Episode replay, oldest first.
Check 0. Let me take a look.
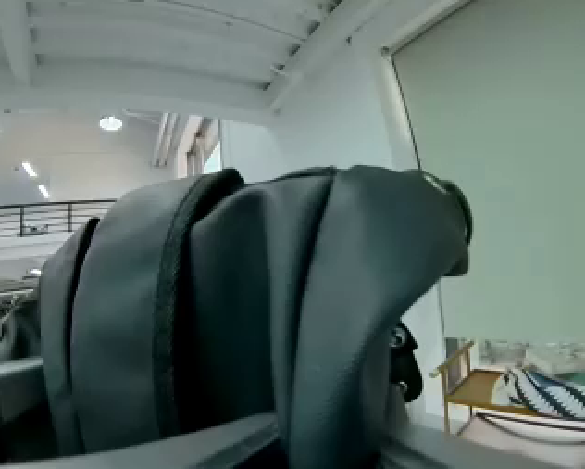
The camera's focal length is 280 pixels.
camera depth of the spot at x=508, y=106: 1.1 m
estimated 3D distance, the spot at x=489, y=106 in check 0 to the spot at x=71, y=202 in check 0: 7.7 m
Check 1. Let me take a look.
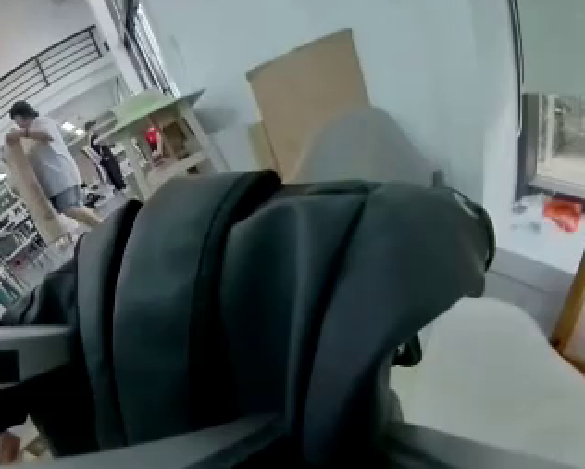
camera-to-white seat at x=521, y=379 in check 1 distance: 0.3 m
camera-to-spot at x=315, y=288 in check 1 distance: 0.1 m
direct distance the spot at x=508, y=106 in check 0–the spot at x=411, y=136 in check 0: 0.6 m
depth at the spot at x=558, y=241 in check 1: 0.6 m
